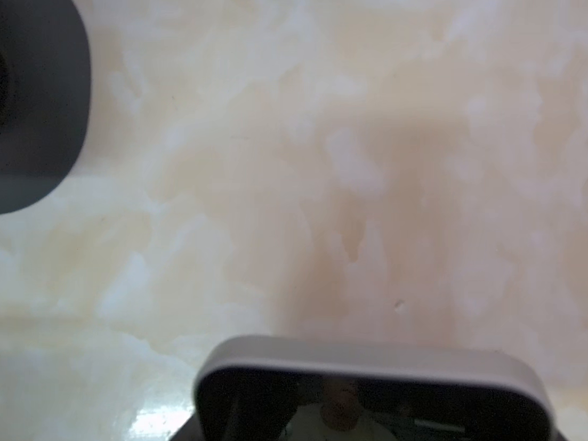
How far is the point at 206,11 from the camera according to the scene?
12.7 centimetres

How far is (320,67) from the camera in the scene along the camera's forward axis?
0.400 feet

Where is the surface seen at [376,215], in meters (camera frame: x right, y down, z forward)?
(0.029, -0.002, 0.121)

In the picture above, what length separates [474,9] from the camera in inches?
4.42

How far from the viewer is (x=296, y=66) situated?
12.3 centimetres

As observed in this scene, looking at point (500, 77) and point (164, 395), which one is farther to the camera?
point (164, 395)

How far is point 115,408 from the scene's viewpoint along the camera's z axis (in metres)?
0.138

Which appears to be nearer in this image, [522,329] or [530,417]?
[530,417]

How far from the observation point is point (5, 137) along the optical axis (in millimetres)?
140

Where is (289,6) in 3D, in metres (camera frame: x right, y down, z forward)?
(-0.001, -0.068, 0.123)

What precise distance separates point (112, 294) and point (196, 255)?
0.031m

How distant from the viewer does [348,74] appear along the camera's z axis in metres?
0.120

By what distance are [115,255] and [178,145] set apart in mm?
41

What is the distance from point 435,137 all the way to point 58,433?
16.0cm

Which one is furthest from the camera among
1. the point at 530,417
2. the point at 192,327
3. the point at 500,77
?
the point at 192,327

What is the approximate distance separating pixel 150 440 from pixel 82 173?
0.290 ft

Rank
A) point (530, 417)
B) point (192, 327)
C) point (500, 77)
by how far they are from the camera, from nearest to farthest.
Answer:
point (530, 417) → point (500, 77) → point (192, 327)

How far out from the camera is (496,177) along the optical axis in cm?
11.4

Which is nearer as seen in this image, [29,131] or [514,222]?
[514,222]

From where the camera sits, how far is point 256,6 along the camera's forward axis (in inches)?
4.90

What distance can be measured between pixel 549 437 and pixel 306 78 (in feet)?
0.373

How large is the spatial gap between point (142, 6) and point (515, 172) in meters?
0.138

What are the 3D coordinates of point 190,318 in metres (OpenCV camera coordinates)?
(-0.034, 0.031, 0.133)
